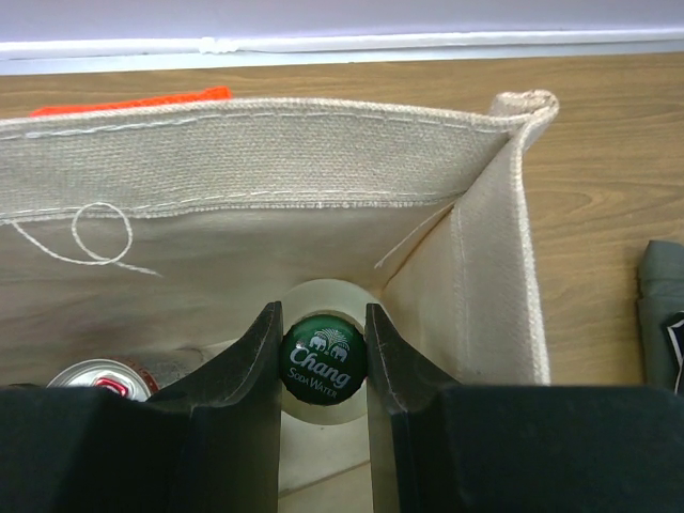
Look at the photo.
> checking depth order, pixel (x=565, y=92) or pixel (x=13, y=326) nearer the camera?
Comparing pixel (x=565, y=92) with pixel (x=13, y=326), the nearer to the camera is pixel (x=13, y=326).
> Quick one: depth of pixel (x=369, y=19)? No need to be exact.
Pixel (x=369, y=19) sits 36 centimetres from the camera.
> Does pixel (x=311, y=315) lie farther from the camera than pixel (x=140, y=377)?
Nope
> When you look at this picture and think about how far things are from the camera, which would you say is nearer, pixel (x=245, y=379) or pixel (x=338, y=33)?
The nearer to the camera, of pixel (x=245, y=379) and pixel (x=338, y=33), is pixel (x=245, y=379).
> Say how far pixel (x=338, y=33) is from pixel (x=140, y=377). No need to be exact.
Taking depth into account, pixel (x=338, y=33) and pixel (x=140, y=377) are 33 centimetres apart.
